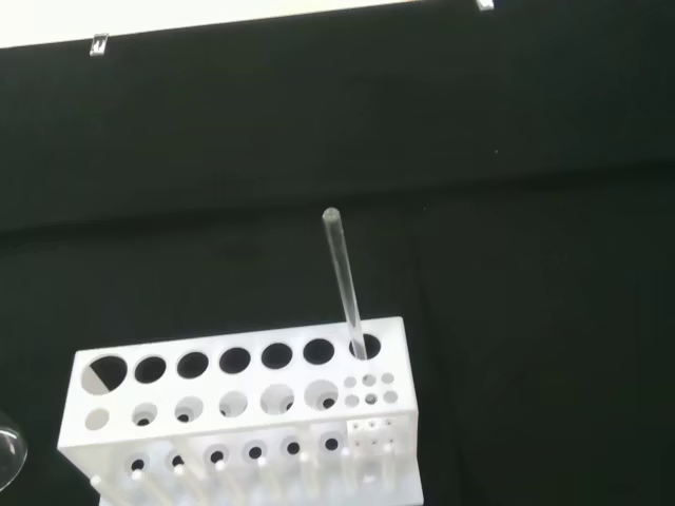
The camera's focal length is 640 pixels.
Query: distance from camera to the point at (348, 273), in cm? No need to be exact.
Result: 34 cm.
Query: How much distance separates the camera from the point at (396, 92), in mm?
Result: 735 mm.
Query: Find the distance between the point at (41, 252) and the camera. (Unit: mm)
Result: 618 mm.
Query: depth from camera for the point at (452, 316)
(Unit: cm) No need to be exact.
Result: 54 cm.
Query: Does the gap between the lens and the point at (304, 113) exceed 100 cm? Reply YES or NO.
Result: NO.
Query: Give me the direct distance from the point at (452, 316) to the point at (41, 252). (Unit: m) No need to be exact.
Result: 0.39 m.
